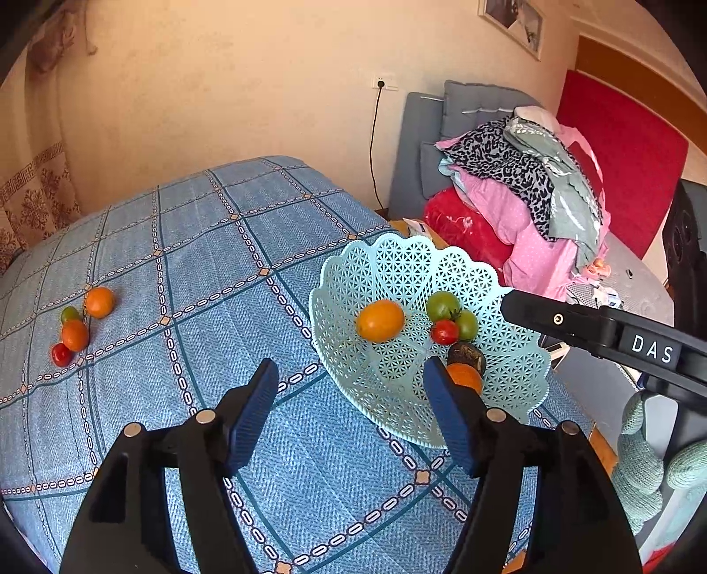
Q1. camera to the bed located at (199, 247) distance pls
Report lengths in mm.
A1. 315

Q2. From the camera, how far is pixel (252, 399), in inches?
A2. 3.6

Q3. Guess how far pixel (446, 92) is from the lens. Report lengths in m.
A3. 1.106

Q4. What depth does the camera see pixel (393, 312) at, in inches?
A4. 9.0

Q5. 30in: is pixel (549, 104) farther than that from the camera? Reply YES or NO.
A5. YES.

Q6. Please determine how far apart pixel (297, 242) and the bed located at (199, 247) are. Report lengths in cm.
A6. 13.3

